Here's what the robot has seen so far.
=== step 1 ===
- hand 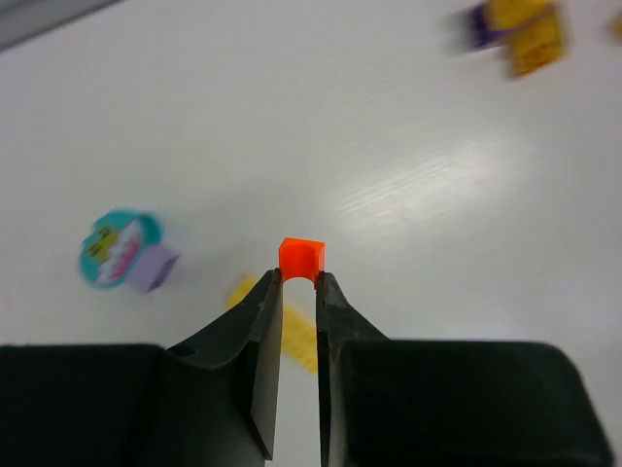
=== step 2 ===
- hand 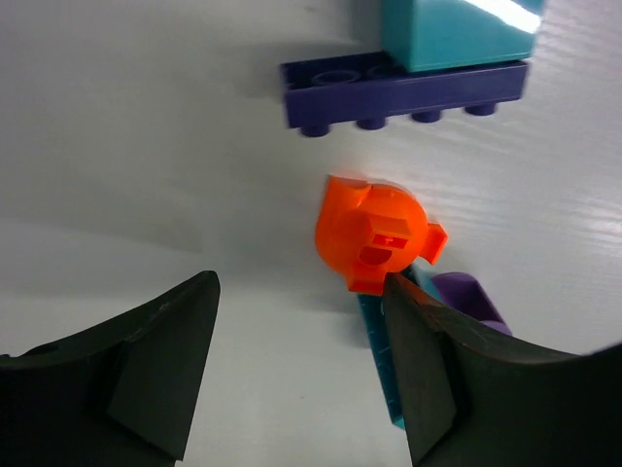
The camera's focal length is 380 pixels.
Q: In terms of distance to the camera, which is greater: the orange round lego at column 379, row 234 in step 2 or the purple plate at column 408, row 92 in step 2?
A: orange round lego
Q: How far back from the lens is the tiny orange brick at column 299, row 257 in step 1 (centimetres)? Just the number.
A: 14.5
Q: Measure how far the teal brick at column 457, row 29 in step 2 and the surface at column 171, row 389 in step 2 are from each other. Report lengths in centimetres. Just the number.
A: 11.8
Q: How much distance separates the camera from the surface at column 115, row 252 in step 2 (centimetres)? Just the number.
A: 15.7
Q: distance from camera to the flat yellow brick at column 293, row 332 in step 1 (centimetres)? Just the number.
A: 30.8
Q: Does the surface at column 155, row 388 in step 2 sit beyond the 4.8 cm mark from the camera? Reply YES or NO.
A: YES
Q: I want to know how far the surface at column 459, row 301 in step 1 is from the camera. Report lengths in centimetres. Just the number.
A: 31.2
